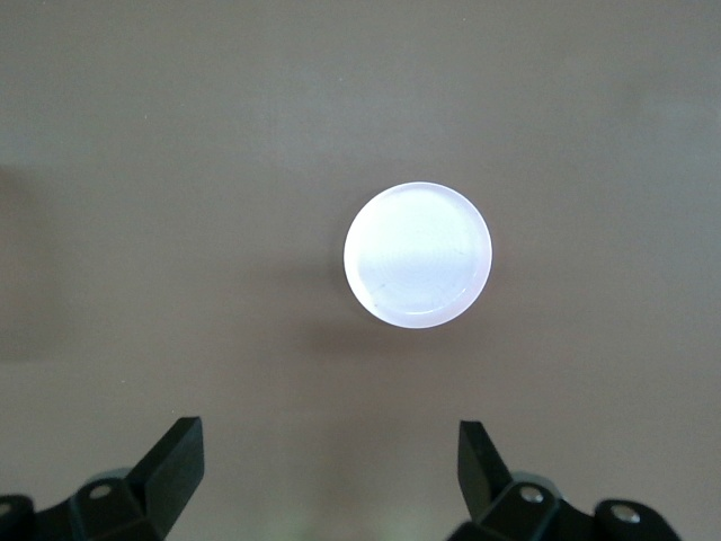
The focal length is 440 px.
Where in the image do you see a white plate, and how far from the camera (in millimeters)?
(419, 257), 557 millimeters

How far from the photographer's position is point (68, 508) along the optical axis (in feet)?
0.340

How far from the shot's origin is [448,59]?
52.0 cm

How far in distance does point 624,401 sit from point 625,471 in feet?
0.355

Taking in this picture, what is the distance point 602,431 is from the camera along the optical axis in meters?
0.609

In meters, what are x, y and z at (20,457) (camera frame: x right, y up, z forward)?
(-0.480, -0.259, 0.606)

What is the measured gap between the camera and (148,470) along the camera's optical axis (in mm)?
116

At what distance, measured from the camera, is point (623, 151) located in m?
0.542

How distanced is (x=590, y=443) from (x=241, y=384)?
0.495 metres

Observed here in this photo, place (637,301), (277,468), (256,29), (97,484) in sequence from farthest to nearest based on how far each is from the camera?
1. (277,468)
2. (637,301)
3. (256,29)
4. (97,484)

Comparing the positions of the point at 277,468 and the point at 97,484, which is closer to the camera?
the point at 97,484

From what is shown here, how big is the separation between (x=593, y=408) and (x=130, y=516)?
2.101ft

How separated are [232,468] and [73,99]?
0.521 metres

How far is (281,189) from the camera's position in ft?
1.788

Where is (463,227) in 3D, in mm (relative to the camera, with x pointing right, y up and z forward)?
(126, 57, 549)

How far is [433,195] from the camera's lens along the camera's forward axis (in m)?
0.540

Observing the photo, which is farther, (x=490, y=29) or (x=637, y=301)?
(x=637, y=301)

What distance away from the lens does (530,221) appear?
556mm
